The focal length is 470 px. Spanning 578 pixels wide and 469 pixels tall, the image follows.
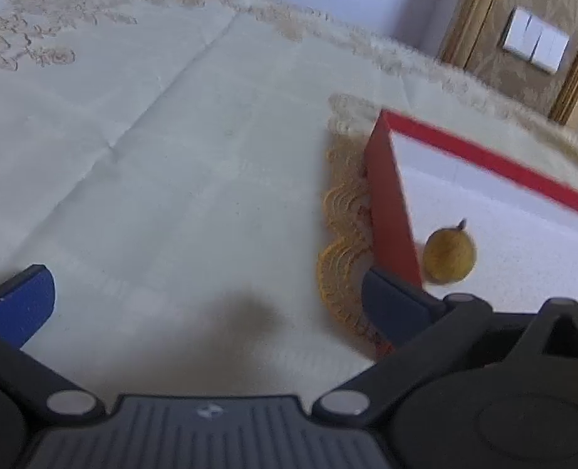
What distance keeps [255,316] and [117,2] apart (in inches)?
15.27

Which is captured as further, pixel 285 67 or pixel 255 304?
pixel 285 67

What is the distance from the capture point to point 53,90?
25.2 cm

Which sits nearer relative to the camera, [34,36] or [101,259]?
[101,259]

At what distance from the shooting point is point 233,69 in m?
0.37

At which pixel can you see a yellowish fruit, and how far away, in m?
(448, 254), 0.225 m

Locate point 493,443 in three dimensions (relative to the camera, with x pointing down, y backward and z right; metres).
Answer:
(0.030, -0.056, 0.029)

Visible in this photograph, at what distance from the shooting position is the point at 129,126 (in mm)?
253

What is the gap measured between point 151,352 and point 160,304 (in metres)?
0.02

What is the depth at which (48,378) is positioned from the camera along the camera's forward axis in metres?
0.07

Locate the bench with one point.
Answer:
[158,110]

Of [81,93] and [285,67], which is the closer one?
[81,93]

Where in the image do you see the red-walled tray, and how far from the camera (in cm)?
[394, 198], 23.2 cm

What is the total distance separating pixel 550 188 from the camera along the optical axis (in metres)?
0.34

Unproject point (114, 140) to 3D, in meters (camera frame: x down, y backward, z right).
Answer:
(-0.050, -0.236, -0.094)

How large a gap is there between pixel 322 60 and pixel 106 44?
0.756 feet

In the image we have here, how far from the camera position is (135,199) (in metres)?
0.21

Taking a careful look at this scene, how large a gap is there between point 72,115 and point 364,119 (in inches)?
9.22

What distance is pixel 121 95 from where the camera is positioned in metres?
0.28

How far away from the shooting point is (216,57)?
0.38 m
